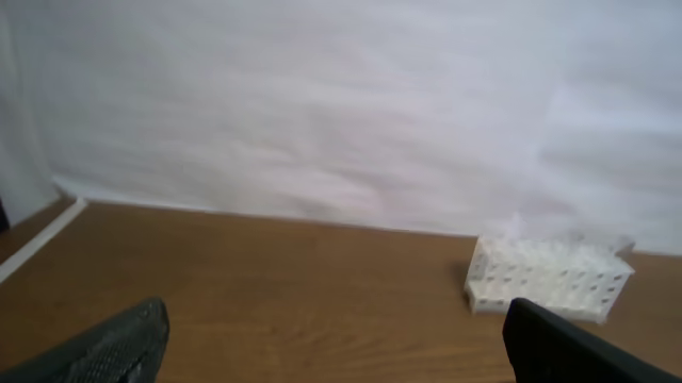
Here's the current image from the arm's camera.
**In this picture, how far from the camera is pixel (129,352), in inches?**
Roughly 3.2 in from the viewpoint.

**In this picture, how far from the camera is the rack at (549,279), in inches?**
Roughly 17.3 in from the viewpoint.

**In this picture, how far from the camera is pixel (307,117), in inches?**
Roughly 22.5 in from the viewpoint.

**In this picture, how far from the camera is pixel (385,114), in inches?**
Roughly 22.0 in from the viewpoint.

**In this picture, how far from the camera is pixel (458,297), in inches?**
Roughly 19.4 in from the viewpoint.

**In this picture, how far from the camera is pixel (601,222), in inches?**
Roughly 24.0 in from the viewpoint.

